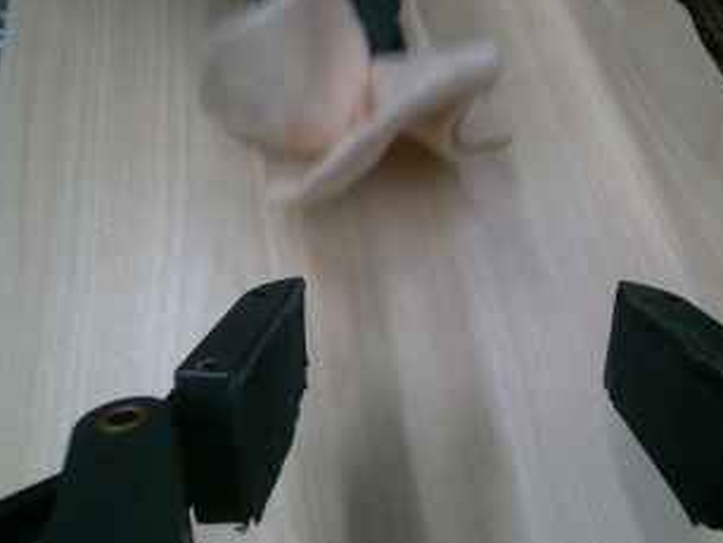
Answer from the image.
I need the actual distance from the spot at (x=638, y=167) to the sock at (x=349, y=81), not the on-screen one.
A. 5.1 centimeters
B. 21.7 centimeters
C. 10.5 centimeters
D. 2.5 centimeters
C.
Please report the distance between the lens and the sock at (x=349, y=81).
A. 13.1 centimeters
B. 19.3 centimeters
A.
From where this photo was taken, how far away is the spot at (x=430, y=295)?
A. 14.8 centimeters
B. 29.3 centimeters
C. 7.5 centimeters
A.
